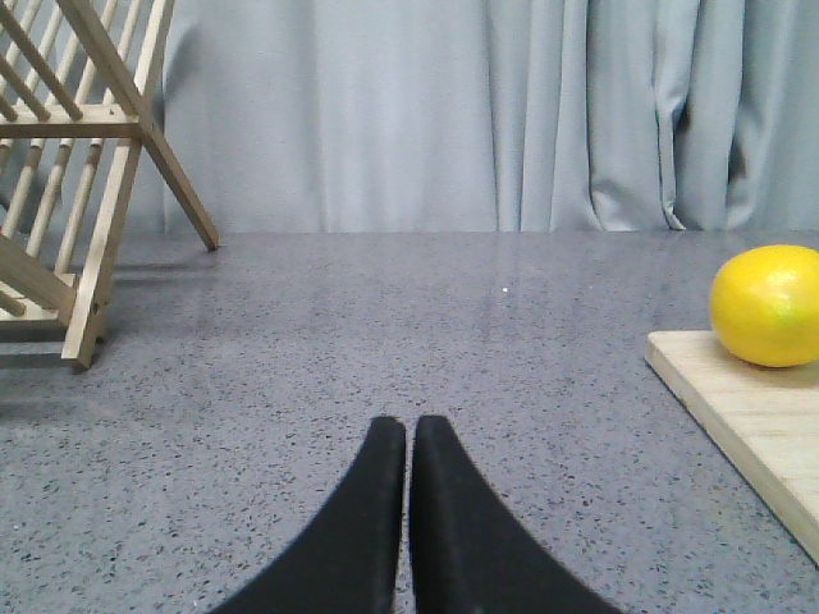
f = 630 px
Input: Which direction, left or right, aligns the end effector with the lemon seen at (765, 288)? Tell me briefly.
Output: Right!
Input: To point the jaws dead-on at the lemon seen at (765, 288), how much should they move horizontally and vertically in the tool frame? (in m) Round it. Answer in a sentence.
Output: The gripper should go 0.18m right and 0.04m down.
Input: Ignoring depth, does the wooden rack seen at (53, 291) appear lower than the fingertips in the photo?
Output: No.
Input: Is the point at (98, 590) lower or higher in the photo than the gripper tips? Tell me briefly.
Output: In the photo, the point at (98, 590) appears lower than the gripper tips.
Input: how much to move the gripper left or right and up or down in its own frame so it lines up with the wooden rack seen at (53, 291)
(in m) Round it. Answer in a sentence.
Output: Move the gripper 0.20m left and 0.06m down.
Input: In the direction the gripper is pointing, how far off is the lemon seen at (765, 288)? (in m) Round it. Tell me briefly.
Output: About 0.19m, forward only.
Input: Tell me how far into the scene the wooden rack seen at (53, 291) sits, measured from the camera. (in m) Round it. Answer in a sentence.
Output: I'd estimate 0.37m.
